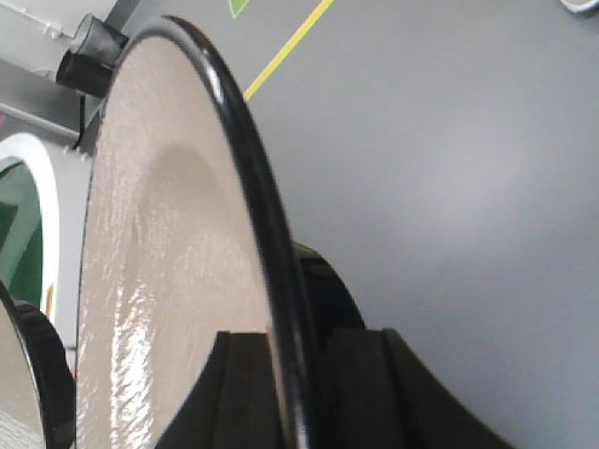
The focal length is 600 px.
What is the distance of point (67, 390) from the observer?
34.6 cm

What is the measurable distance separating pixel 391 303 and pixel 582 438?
1.719 feet

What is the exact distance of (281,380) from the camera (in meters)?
0.090

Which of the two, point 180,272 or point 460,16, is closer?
point 180,272

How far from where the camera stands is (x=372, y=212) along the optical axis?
161.0 cm

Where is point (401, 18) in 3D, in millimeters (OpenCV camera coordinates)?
(296, -600, 1738)

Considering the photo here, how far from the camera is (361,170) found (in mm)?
1704

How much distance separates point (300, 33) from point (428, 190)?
3.124 feet

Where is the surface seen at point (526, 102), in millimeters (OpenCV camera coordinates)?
(503, -271, 1324)

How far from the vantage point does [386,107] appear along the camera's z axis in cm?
168.6

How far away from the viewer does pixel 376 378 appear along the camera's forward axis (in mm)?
95

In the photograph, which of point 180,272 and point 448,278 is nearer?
point 180,272

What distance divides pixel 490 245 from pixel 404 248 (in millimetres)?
243

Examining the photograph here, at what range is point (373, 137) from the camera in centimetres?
169.3

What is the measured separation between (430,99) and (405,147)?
0.446ft

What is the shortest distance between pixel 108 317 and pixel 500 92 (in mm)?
1314

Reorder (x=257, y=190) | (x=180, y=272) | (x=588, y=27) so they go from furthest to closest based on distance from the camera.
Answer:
(x=588, y=27), (x=180, y=272), (x=257, y=190)

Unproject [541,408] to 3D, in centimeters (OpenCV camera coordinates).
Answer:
(44.8, 34.1, 112.2)

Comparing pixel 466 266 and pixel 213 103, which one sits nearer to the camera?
pixel 213 103

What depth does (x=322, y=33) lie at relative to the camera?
2.044 m

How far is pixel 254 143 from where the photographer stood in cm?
11.4

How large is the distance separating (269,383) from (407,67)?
166.5 centimetres

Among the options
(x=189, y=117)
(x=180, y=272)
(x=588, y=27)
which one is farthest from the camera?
(x=588, y=27)
